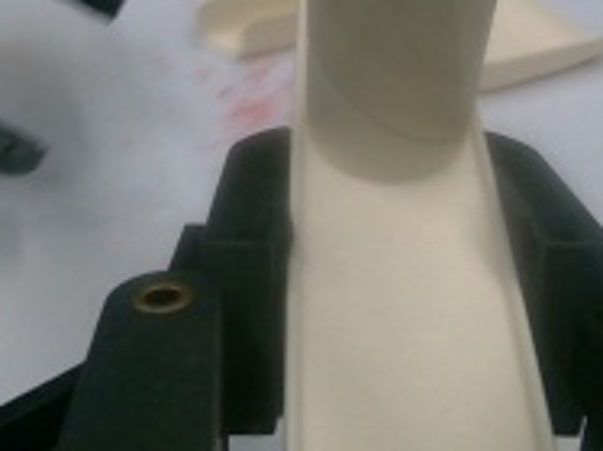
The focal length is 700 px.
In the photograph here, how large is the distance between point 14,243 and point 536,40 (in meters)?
0.263

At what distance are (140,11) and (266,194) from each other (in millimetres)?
317

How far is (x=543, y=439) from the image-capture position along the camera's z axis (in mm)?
73

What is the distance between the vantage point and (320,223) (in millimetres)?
91

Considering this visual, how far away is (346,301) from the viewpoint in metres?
0.084

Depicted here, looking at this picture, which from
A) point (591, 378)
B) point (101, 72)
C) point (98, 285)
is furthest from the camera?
point (101, 72)

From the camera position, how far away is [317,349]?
0.081 metres

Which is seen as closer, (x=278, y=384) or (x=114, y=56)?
(x=278, y=384)

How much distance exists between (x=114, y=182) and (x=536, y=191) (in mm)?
222

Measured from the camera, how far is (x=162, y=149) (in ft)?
0.981

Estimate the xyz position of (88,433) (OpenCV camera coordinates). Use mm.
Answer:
(-17, 17, 58)

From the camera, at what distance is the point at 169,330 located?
7.0 centimetres

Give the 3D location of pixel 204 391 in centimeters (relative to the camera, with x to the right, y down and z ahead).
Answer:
(-0.8, 1.4, 6.2)

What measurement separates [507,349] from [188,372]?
36 mm

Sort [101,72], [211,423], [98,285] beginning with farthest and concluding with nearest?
[101,72] > [98,285] > [211,423]

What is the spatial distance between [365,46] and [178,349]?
0.140 feet

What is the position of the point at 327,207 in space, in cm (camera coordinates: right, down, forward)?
(0.3, -0.2, 9.3)

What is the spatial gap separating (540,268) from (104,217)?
0.714 ft

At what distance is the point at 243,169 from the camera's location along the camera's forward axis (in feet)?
0.319

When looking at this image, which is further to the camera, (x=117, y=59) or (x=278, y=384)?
(x=117, y=59)

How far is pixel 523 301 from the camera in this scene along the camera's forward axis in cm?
8.5

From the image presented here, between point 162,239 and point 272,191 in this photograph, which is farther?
point 162,239

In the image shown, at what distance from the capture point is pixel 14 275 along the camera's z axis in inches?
9.98
